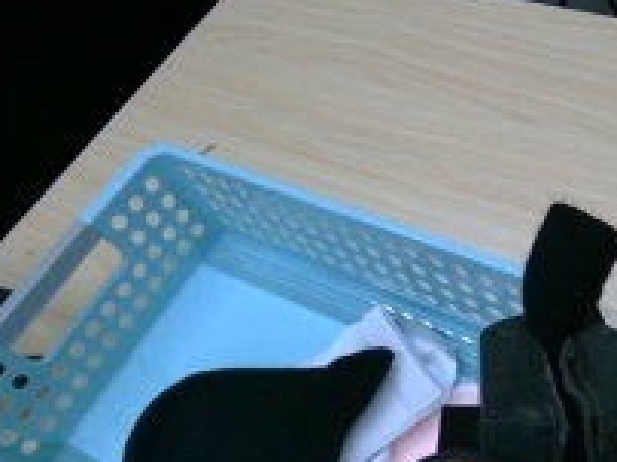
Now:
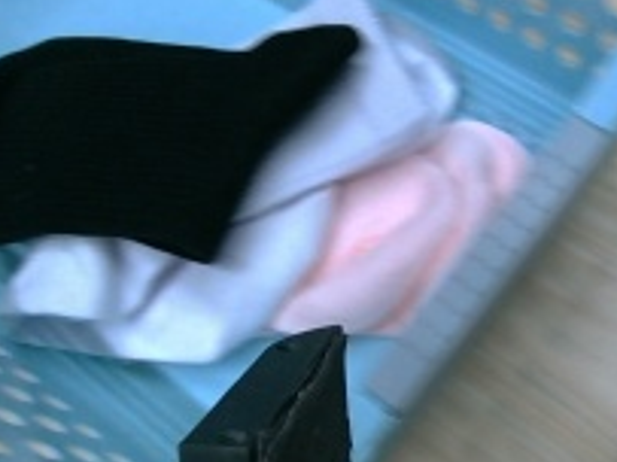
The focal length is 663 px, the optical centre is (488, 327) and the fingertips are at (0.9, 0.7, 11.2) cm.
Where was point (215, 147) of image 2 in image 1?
[316, 439]
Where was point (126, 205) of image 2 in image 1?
out of view
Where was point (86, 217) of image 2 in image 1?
out of view
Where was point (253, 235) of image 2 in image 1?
out of view
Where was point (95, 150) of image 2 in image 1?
[239, 450]
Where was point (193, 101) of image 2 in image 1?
[297, 409]
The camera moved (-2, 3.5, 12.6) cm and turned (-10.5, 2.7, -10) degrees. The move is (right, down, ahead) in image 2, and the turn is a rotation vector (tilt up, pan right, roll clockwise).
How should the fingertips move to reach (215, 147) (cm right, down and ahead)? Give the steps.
Match in image 1: (316, 439)
Lens distortion: small
With the camera's turn undone = (316, 439) rotated by (10.5, -2.7, 10) degrees = (278, 283)
Disparity in y = 283 - 147 = 136 px
Pixels from centre = 283 - 327 = -44 px
Depth = (focal length * move down - pixels from centre * move ahead) / disparity = (663 * 3.5 - (-44) * 12.6) / 136 = (2320.5 - (-554.4)) / 136 = 2874.9 / 136 = 21.1 cm
Right of the camera = (x - centre x) * depth / focal length = (215 - 488) * 21.1 / 663 = -8.7 cm
Down from the camera = (y - centre y) * depth / focal length = (147 - 327) * 21.1 / 663 = -5.7 cm
From the fingertips = (right, down, depth) - fingertips = (-8.7, -5.7, 21.1) - (0.9, 0.7, 11.2) = (-9.6, -6.4, 9.9) cm
Between the fingers? no
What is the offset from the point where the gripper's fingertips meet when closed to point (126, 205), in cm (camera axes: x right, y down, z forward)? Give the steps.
Match in image 1: out of view, so can't triangulate
Depth ≈ 20.7 cm
Right of the camera = (x - centre x) * depth / focal length = (126 - 488) * 20.7 / 663 = -11.3 cm
Down from the camera = (y - centre y) * depth / focal length = (205 - 327) * 20.7 / 663 = -3.8 cm
From the fingertips = (right, down, depth) - fingertips = (-11.3, -3.8, 20.7) - (0.9, 0.7, 11.2) = (-12.2, -4.5, 9.5) cm
Between the fingers? no
